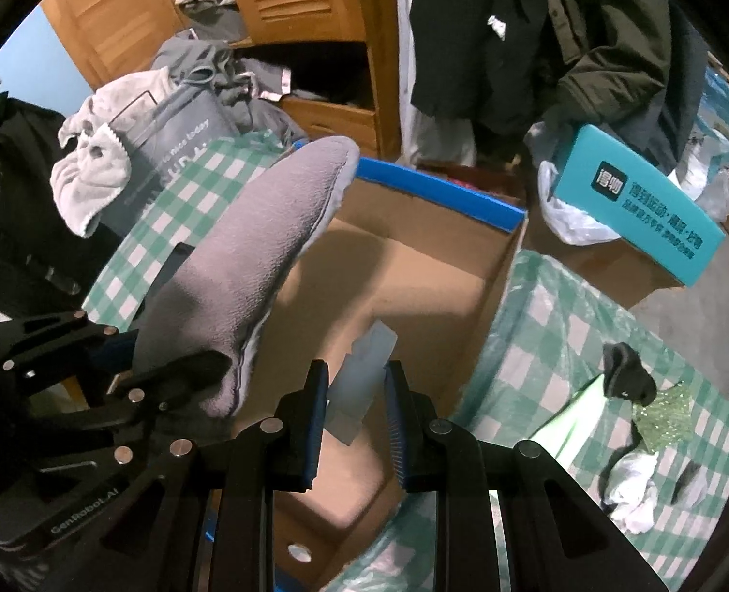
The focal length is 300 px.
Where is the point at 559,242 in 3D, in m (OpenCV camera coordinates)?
(0.367, -0.099, 0.467)

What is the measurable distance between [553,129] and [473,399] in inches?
15.41

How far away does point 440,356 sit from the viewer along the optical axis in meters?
0.262

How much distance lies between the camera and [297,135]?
801mm

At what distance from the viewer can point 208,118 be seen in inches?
17.51

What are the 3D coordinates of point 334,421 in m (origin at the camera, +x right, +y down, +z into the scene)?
(-0.012, 0.052, 0.116)

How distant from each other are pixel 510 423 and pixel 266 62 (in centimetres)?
106.2

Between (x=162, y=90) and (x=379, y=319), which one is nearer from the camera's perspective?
(x=379, y=319)

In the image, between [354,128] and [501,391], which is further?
[354,128]

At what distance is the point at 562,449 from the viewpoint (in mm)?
205

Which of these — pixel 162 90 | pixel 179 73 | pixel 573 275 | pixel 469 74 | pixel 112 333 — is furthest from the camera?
pixel 179 73

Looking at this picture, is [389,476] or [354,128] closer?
[389,476]

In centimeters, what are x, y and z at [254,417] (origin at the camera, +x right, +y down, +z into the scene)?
(-10.7, 11.9, 26.1)

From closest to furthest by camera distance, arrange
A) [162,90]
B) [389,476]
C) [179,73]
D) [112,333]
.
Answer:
[112,333] < [389,476] < [162,90] < [179,73]

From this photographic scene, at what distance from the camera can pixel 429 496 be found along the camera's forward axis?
206 millimetres

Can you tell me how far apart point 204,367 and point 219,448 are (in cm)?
5.3

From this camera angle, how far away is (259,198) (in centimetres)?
12.4

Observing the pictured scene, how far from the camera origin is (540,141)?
16.89 inches

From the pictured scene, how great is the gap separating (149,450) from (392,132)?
32.74 inches

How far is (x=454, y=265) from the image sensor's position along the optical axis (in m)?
0.293

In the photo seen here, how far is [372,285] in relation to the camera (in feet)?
0.991

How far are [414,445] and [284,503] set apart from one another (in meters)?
0.228

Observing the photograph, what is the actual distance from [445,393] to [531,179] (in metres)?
0.601
